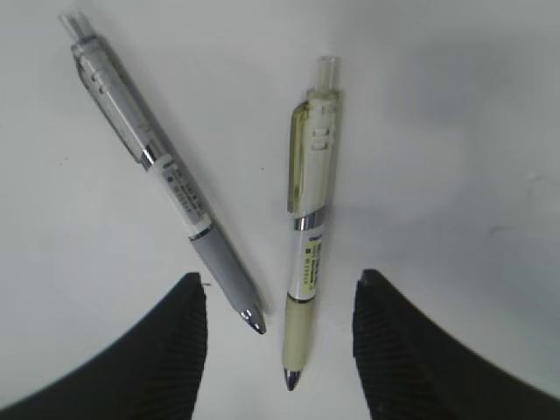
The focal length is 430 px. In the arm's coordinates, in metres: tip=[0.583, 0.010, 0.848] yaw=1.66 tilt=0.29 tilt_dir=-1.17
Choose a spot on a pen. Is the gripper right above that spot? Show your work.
Pen: at (311, 133)
Spot straight below the gripper: (308, 205)
Gap right in the image ≈ -0.001 m
Gap up in the image ≈ 0.027 m
Image right, in the arm's axes = (cos(yaw), sin(yaw)) = (cos(1.66), sin(1.66)) = (-0.089, 0.996)
Image up, in the arm's axes = (-sin(yaw), cos(yaw)) = (-0.996, -0.089)
Move = gap right · image right + gap up · image up = -0.001 · (-0.089, 0.996) + 0.027 · (-0.996, -0.089) = (-0.027, -0.003) m
New position = tip + move = (0.583, 0.010) + (-0.027, -0.003) = (0.556, 0.007) m
Length of the move = √((-0.027)² + (-0.003)²) = 0.027 m
Lined up (within 0.02 m)? 0.027 ≥ 0.02, so no
